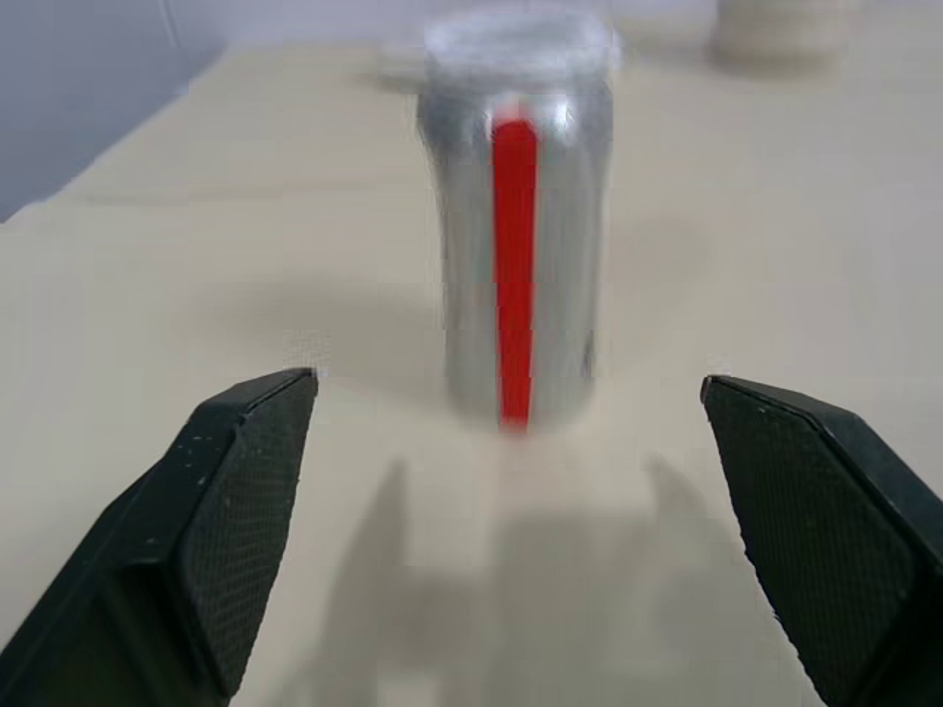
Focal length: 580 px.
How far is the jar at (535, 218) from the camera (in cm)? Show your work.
Real span ≈ 4.2 cm
Edges: (440, 217), (601, 220)
Apparent span = sqrt((601 - 440)^2 + (220 - 217)^2) = 161 px
Depth = focal length * real span / apparent span = 580 * 4.2 / 161 = 15.1 cm
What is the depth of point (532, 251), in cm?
14.7
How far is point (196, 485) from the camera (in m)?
0.063
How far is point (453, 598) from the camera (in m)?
0.140
